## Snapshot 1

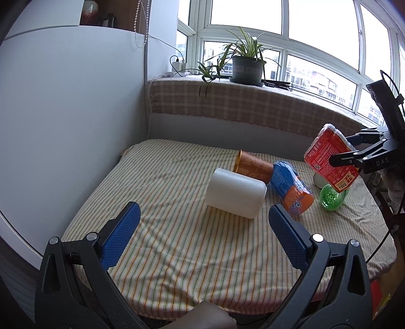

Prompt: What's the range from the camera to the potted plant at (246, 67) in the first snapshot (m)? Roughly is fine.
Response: 0.51

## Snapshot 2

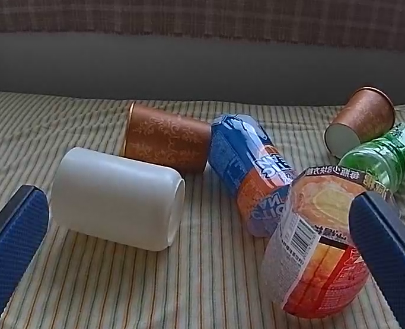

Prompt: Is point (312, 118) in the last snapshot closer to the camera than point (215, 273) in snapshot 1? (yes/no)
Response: No

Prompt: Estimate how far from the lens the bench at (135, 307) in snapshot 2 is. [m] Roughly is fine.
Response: 0.26

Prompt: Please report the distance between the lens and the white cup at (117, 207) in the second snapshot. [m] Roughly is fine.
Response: 0.27

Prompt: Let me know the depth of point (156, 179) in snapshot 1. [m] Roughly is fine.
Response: 0.35

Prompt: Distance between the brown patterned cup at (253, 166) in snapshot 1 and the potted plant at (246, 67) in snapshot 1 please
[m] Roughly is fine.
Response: 0.43

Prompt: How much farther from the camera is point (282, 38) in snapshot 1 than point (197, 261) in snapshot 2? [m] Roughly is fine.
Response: 0.51

